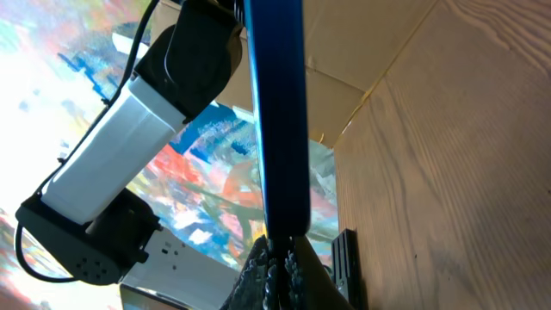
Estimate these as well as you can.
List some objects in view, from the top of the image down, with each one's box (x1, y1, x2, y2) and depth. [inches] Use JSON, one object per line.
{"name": "colorful abstract painting", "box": [0, 0, 337, 309], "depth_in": 32.1}
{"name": "cardboard box", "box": [152, 0, 433, 147], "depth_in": 26.9}
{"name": "black plastic part", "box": [331, 229, 363, 309], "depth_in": 19.7}

